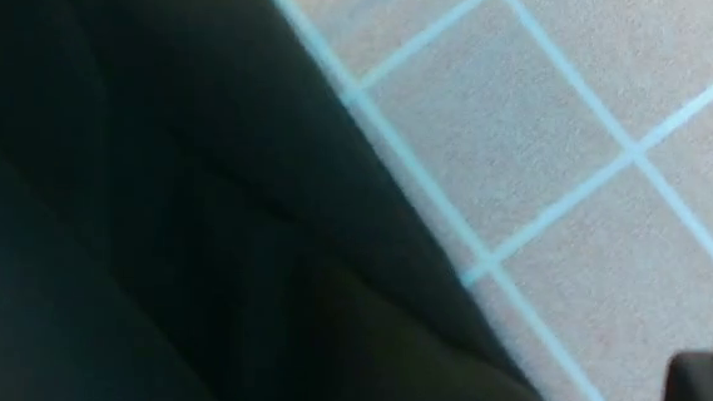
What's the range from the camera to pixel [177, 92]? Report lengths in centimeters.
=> Depth: 23.8 centimeters.
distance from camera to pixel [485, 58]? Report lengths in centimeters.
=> That's 24.8 centimeters.
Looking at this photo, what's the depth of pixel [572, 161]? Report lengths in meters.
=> It's 0.247 meters away.
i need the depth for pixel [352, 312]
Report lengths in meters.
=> About 0.228 meters.
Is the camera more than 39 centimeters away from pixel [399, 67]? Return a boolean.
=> false
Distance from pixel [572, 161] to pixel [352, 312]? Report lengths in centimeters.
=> I'd say 6.0 centimeters.
